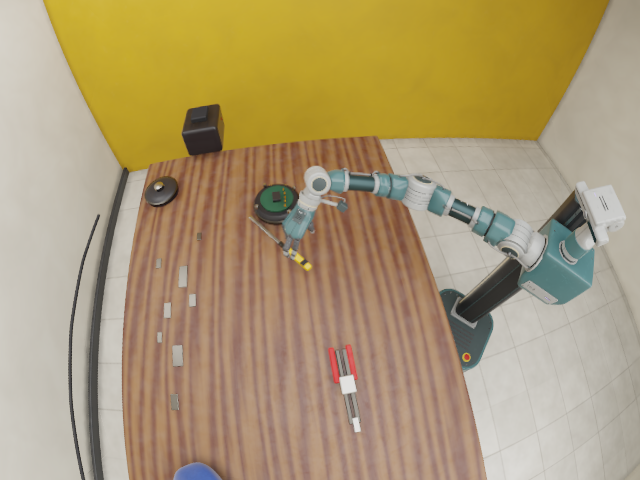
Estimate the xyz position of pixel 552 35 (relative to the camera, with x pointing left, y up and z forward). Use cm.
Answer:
(-193.7, 170.4, 165.5)

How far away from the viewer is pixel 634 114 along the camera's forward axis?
146.2cm

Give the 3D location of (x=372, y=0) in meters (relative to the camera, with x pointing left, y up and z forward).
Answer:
(-0.325, 1.481, 1.496)

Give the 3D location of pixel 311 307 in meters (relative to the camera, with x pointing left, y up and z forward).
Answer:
(0.029, -0.231, 1.042)

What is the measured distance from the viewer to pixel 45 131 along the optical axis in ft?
4.015

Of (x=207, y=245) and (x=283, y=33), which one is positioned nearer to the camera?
(x=207, y=245)

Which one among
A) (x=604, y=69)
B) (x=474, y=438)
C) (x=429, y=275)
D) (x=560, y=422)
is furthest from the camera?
(x=604, y=69)

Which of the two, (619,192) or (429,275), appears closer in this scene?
(429,275)

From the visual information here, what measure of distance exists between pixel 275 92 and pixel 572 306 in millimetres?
2749

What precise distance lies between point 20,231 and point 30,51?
3.372 feet

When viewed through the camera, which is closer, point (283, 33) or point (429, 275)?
point (429, 275)

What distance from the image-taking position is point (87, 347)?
1.482m

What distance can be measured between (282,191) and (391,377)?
81.3 cm

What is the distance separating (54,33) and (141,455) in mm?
2326

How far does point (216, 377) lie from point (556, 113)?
143.90 inches

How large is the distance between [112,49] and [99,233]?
4.210 feet

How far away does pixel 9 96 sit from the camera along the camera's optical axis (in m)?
0.873

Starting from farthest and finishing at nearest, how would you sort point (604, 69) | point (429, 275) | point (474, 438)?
point (604, 69) → point (429, 275) → point (474, 438)

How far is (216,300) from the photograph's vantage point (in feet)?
3.415

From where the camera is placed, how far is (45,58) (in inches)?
43.28

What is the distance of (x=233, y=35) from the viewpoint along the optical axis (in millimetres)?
1574

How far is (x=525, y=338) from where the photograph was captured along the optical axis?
167.6 cm

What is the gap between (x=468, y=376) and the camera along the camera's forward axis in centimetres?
156.6
